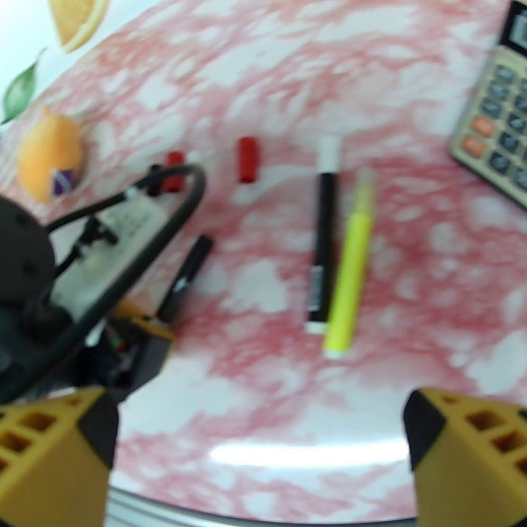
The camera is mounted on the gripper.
> Tap the red cap @ column 248, row 145 on its side farthest from the white cap @ column 328, row 163. Does it scoot left or right as the camera sees it?
right
> Sweeping the gripper from the image's left edge toward its right edge, which object does it meet first, the red cap @ column 248, row 145 or the white cap @ column 328, row 163?
the red cap
> If this image were spun half a turn, would the gripper appear right of the yellow pen @ column 341, row 321?
yes
> Taking the top-left corner as the origin, which would have the minimum y pixel coordinate, the yellow pen @ column 341, row 321 or the red cap @ column 248, row 145?
the red cap
